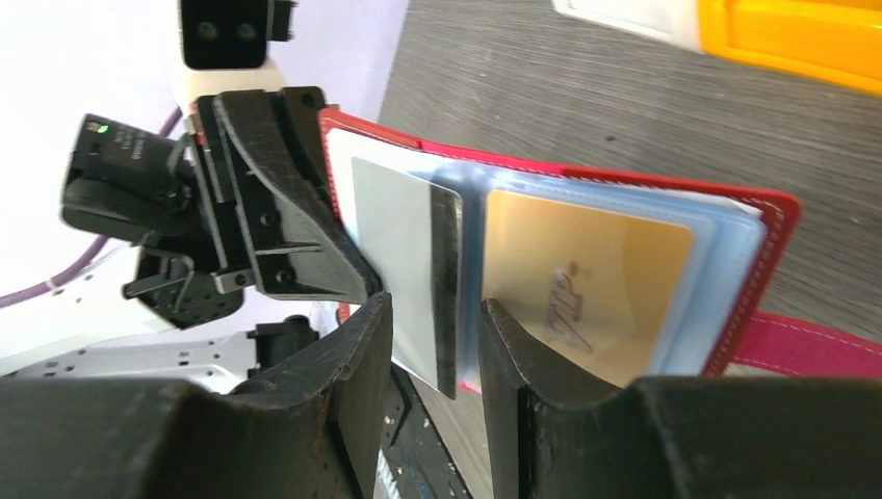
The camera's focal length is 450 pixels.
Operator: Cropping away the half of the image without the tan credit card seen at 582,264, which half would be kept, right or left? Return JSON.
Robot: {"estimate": "right"}
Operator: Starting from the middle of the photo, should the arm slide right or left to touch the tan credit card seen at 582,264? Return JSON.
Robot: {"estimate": "right"}
